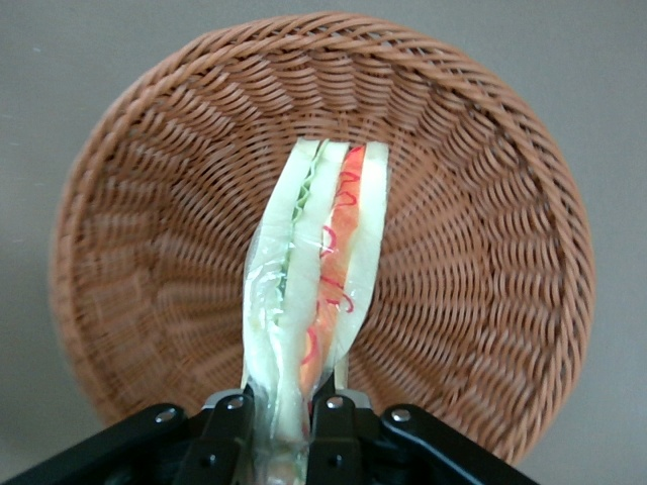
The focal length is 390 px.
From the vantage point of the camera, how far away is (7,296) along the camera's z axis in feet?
0.909

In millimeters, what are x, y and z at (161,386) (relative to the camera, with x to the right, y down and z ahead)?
(-108, 91, 255)

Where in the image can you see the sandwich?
[318,263]

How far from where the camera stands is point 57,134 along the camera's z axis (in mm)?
255

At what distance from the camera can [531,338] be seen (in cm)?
22.2

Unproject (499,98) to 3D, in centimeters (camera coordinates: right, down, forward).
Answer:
(8.2, -7.1, 18.5)

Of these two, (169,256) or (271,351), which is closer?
(271,351)

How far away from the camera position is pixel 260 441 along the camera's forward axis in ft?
0.407

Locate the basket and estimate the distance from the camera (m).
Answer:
(152,254), 0.252 m

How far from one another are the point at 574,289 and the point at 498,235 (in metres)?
0.051

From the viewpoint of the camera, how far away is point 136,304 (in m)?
0.251

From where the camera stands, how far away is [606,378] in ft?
0.887

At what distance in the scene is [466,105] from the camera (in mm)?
193

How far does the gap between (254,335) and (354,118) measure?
0.152 metres

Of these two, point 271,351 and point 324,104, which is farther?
point 324,104

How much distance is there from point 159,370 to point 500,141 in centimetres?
24.7

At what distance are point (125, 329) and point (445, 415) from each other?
0.689 feet

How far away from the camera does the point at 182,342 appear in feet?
0.867

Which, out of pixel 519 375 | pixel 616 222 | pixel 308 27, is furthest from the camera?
pixel 616 222
